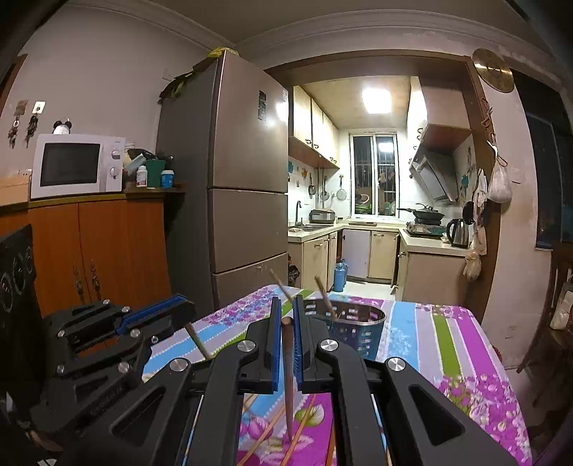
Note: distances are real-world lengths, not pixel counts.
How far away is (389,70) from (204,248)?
1.670 metres

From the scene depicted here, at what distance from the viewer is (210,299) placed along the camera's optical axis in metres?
0.911

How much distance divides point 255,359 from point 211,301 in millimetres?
913

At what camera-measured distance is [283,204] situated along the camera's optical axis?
1248 mm

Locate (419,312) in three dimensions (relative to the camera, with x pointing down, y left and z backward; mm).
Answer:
(207, -409, -561)

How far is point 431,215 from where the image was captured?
1717mm

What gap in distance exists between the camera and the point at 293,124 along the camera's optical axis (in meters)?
1.779

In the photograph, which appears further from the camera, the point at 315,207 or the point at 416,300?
the point at 315,207

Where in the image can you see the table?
[466,362]

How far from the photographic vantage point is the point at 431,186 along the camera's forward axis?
2019mm

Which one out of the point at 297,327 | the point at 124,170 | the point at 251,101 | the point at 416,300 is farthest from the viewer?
the point at 416,300

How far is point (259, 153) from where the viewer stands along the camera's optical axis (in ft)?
3.300

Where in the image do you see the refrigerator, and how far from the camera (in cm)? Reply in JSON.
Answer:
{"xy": [233, 186], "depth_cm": 89.5}

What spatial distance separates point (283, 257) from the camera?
50.51 inches

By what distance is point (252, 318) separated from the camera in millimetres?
583

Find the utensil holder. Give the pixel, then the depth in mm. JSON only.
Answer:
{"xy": [353, 332], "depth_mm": 295}

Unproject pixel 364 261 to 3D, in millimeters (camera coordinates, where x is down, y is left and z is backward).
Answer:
(237, -1076, -2887)

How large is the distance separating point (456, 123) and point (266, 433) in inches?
72.52

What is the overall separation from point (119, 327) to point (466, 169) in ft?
6.827

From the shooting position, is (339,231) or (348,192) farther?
(348,192)
